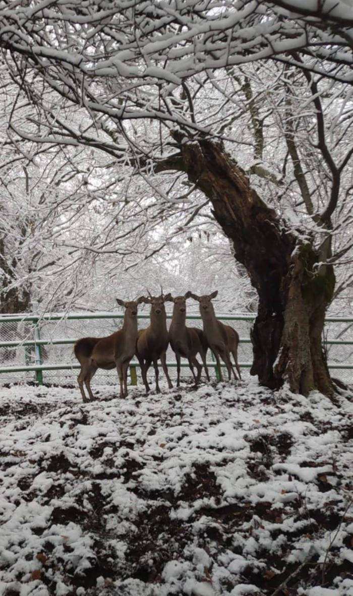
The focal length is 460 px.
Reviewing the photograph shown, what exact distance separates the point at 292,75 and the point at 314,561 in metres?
5.83

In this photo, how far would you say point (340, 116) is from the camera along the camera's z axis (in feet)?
11.3

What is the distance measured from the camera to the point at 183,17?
2523 millimetres

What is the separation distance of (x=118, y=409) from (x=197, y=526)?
2.39m

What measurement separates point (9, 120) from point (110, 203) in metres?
4.38

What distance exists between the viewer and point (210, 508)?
343 cm

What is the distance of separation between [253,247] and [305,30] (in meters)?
3.93

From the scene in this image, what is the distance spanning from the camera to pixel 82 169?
9.41 metres

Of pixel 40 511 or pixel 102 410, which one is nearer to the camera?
pixel 40 511

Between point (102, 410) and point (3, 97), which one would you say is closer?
point (102, 410)

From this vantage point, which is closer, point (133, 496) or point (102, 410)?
point (133, 496)

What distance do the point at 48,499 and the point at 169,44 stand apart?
329 cm

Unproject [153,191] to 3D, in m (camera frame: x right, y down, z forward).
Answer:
(-0.37, -1.71, 7.38)

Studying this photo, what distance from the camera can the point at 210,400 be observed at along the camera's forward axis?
224 inches

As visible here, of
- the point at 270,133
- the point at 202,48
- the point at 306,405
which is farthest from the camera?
the point at 270,133

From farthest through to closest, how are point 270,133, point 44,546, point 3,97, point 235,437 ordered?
point 270,133 > point 3,97 > point 235,437 > point 44,546

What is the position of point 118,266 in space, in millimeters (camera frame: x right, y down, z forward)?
(-1082, -576, 8539)

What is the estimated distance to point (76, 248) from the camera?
24.6 ft

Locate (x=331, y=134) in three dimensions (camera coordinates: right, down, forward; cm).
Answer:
(133, -140, 395)

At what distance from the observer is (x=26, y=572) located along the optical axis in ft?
9.18

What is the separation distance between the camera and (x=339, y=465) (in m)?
3.93

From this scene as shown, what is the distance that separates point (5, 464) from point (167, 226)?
7234 millimetres

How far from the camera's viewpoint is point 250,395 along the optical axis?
5.77m
